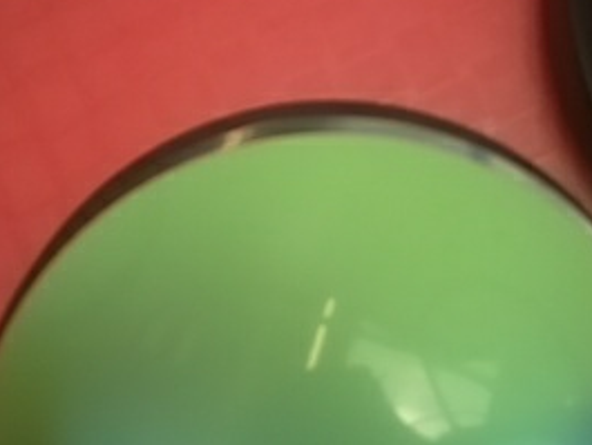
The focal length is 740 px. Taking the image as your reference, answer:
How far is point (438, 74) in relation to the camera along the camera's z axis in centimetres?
10.3

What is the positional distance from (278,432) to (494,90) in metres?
0.060

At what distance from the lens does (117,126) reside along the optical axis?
10.3 centimetres

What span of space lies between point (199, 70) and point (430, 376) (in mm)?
57

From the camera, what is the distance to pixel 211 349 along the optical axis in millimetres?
68

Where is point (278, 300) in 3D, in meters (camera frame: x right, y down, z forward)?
(-0.002, 0.007, 0.068)

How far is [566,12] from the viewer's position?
10.3 cm

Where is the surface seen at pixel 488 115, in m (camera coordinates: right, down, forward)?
(0.027, -0.015, 0.102)

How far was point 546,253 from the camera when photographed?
2.71 inches

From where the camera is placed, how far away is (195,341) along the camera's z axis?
0.223 ft

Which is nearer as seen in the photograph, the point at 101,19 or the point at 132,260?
the point at 132,260

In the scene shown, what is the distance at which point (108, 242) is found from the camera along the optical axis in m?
0.070

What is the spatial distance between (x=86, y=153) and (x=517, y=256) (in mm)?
62

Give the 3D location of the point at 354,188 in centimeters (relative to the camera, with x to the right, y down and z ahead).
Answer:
(0.5, -0.3, 6.9)

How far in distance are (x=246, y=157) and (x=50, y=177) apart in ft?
0.144

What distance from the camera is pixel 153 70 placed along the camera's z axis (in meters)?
0.104

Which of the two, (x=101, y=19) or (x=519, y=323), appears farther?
(x=101, y=19)

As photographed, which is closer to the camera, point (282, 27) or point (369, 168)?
point (369, 168)

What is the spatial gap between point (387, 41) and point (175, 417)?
61 mm

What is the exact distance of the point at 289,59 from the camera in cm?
10.3

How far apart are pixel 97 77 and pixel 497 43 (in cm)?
5.6
